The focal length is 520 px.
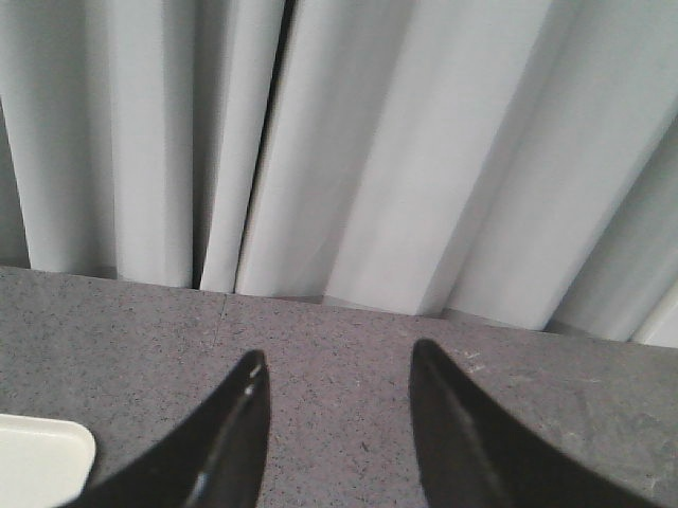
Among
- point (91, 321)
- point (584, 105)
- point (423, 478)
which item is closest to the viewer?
point (423, 478)

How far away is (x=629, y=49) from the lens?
19.22 inches

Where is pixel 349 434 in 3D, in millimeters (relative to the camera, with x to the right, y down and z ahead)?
(6, 194, 526)

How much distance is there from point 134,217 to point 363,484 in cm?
37.9

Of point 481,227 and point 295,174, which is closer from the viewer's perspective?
point 295,174

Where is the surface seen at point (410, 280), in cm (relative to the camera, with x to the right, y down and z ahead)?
(8.6, 4.8, 65.5)

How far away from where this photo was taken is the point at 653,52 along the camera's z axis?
1.583 feet

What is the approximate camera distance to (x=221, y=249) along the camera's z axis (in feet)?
2.005

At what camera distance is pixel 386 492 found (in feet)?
1.590

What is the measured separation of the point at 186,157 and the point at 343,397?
0.306 m

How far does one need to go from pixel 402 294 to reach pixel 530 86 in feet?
0.972

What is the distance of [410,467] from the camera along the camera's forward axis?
51.0 centimetres

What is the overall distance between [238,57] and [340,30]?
0.095 meters

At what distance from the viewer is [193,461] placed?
0.071 meters

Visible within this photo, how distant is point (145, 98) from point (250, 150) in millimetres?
109

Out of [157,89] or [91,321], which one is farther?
[91,321]

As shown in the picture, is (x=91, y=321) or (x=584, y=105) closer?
(x=584, y=105)

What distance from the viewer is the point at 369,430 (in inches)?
21.05

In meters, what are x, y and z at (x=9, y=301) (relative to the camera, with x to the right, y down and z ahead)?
(-0.373, 0.065, 0.585)

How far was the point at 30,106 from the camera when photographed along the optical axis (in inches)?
20.03

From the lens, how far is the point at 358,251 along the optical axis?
66.0cm

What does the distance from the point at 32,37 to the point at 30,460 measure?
374 mm

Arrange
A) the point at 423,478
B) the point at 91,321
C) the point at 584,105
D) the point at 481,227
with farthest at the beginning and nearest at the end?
the point at 481,227, the point at 91,321, the point at 584,105, the point at 423,478
